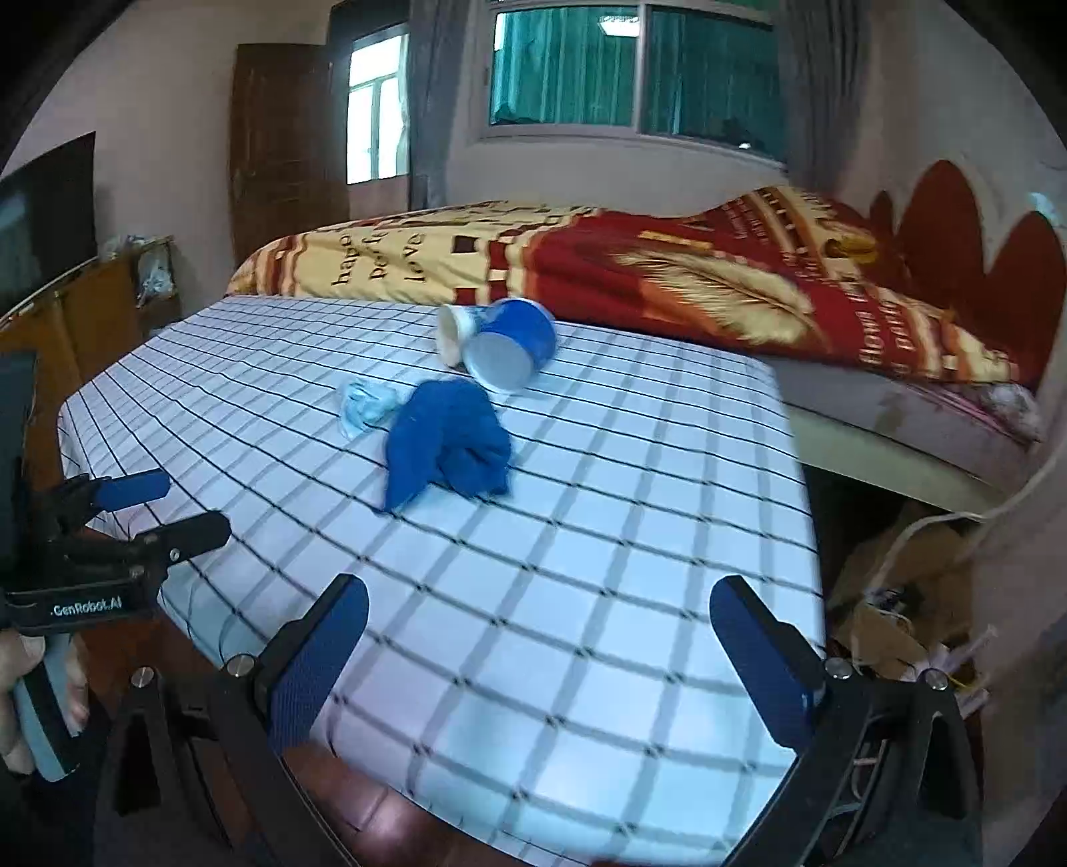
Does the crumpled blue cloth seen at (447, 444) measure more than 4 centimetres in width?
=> yep
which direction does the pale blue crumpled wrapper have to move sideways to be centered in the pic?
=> right
